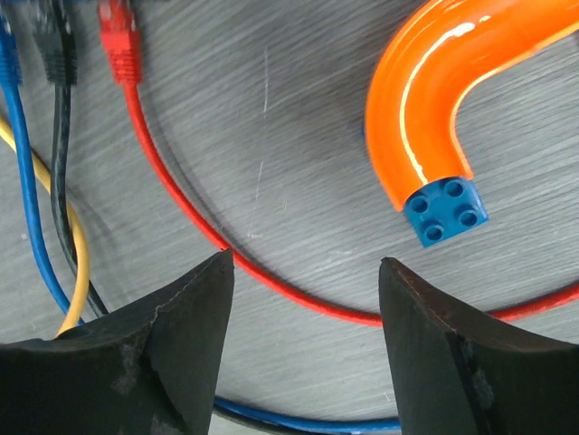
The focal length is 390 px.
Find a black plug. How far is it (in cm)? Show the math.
Position in the image: (52, 31)
Endpoints: (38, 47), (73, 38)
Span in pixels = √((73 - 38)² + (47 - 38)²) = 36 px
Real span ≈ 1.5 cm
Depth = focal length × real span / span in pixels = 390 × 1.5 / 36 = 16.2 cm
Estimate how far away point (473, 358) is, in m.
0.06
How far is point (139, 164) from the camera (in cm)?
20.5
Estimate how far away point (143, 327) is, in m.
0.08
